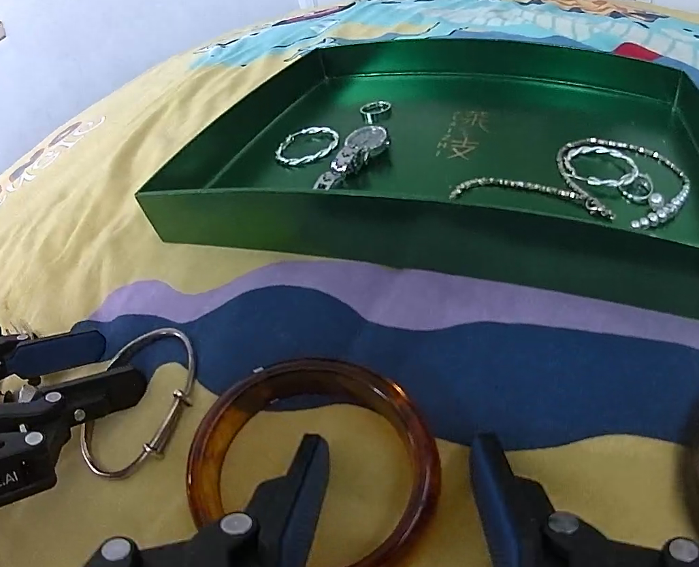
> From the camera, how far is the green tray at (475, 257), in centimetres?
14.2 centimetres
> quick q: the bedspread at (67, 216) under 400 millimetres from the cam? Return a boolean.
true
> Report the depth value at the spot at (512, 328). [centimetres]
13.0 centimetres
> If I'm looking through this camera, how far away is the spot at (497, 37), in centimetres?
36.1 centimetres
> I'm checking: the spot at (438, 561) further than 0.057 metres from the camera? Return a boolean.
true
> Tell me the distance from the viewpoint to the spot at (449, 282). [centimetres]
15.1 centimetres
